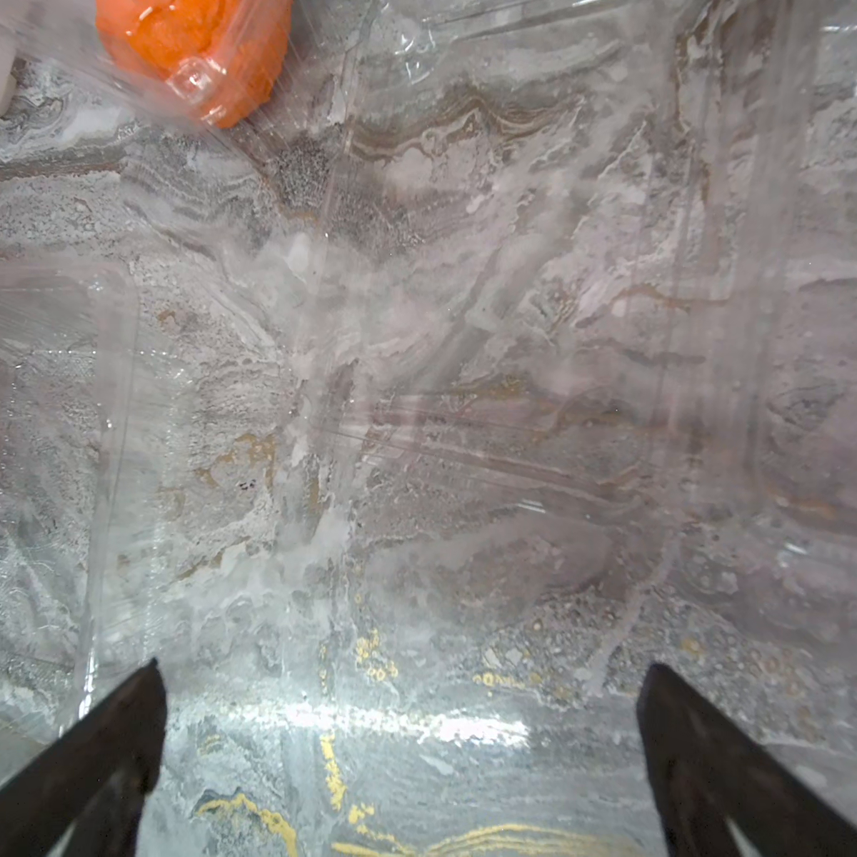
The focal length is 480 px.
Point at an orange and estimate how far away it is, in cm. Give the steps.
Pixel: (211, 46)
Edge pixels: (116, 63), (282, 63)
Apparent span = 282 - 116 = 166 px
Actual span: about 5.8 cm
Depth = focal length * actual span / apparent span = 480 * 5.8 / 166 = 16.8 cm
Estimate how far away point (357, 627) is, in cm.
17.6
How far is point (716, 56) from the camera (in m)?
0.164
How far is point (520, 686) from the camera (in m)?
0.160
